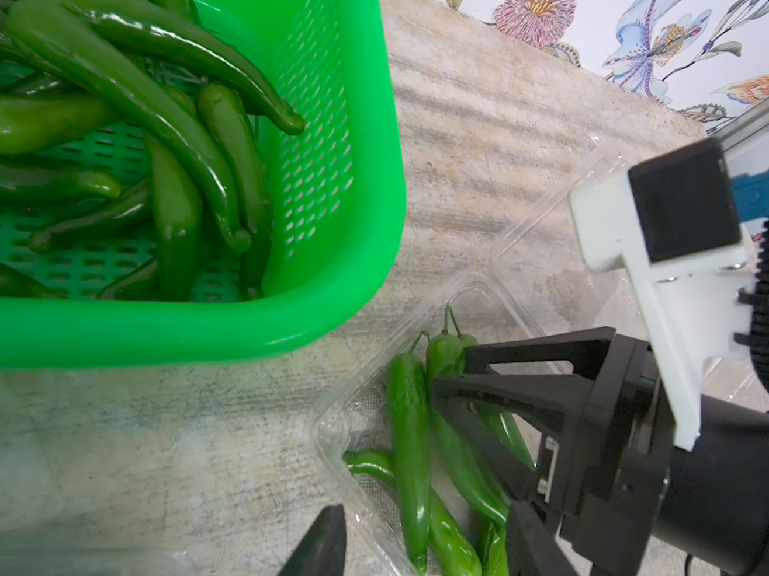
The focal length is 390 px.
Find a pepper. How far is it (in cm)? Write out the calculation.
Location: (140, 26)
Opposite edges: (168, 61), (189, 21)
Size in the image = √((189 − 168)² + (61 − 21)²) = 45 px
True size ≈ 1.8 cm
Distance = focal length × true size ÷ size in the image = 390 × 1.8 ÷ 45 = 15.6 cm
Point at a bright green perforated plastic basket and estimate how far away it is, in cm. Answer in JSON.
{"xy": [296, 14], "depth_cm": 22.4}
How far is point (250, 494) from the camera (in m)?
0.18
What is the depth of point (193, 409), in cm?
18.1
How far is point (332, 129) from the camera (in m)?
0.18
